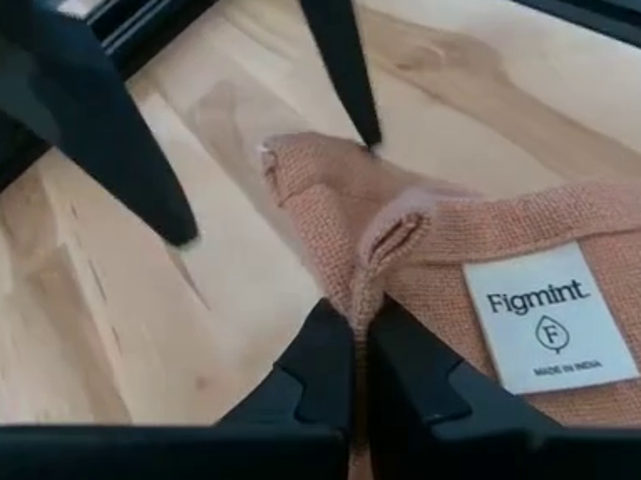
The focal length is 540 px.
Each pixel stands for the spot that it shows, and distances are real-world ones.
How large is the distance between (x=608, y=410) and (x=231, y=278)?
0.146 meters

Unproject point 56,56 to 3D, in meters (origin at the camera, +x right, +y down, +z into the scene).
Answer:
(-0.062, -0.043, 0.123)

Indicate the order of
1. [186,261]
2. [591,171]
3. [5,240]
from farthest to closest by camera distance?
[5,240] → [186,261] → [591,171]

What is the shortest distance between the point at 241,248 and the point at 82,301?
0.284 ft

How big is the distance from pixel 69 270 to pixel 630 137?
0.814 ft

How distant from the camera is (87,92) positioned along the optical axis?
4.93 inches

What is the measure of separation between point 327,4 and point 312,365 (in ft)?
0.241

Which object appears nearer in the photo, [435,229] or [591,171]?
[435,229]

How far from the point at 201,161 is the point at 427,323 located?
7.11 inches

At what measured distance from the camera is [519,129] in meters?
0.196

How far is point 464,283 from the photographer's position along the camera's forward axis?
118mm

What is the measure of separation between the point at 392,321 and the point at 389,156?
0.135 meters

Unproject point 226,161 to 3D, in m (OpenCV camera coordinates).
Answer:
(-0.045, -0.038, 0.256)

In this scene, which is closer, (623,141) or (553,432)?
(553,432)

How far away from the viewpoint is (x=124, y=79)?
0.336 meters

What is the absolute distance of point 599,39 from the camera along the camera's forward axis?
201 millimetres

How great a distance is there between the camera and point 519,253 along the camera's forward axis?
0.121 metres

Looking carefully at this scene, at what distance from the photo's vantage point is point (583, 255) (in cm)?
11.9

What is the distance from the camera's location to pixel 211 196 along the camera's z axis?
0.249m

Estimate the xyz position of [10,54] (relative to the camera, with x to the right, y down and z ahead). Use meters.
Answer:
(-0.065, -0.039, 0.111)

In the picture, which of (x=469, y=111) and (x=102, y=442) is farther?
(x=469, y=111)

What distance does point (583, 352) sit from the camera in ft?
0.358

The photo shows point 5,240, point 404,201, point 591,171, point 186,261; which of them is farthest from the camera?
point 5,240
